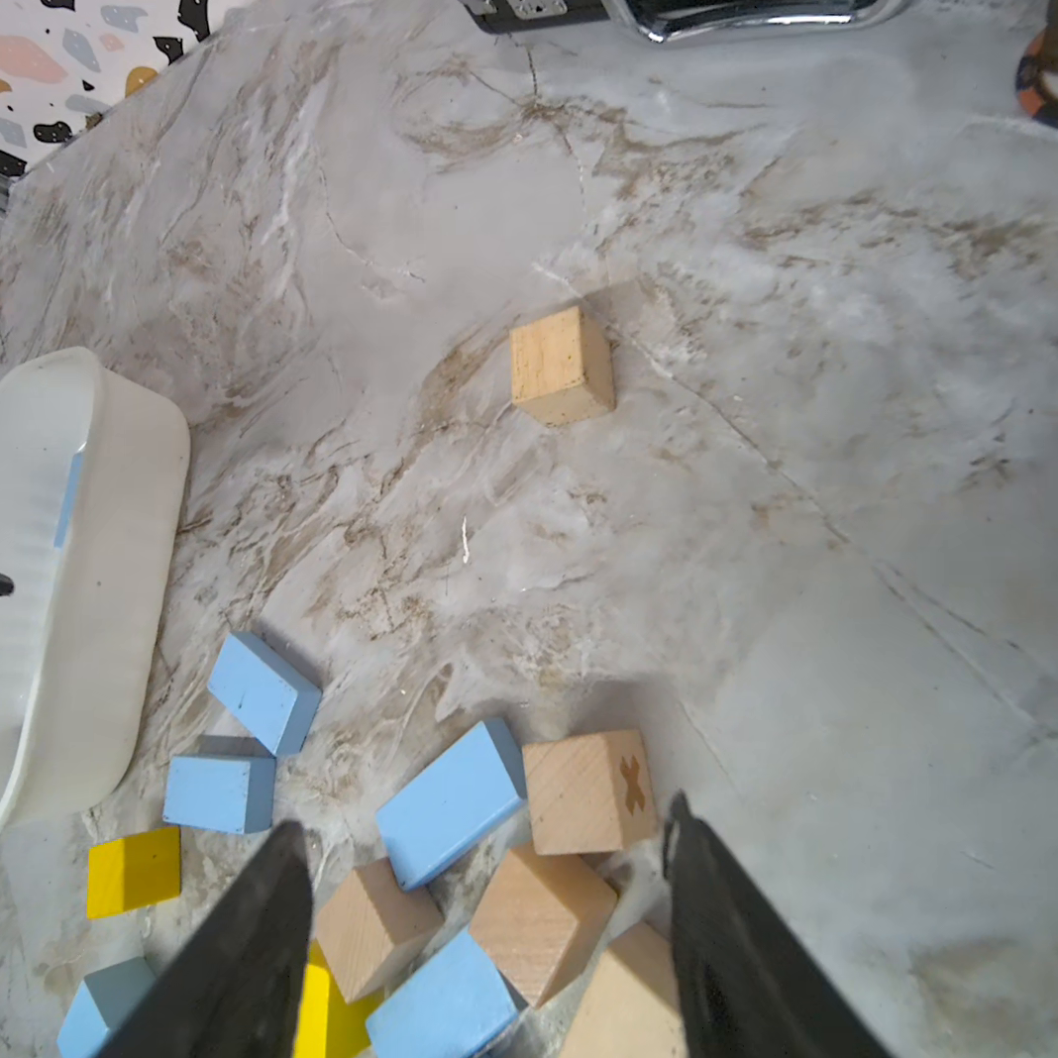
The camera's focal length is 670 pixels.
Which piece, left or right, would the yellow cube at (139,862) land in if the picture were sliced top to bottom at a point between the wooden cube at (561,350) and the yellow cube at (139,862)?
left
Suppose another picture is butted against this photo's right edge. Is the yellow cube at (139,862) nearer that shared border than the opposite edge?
no
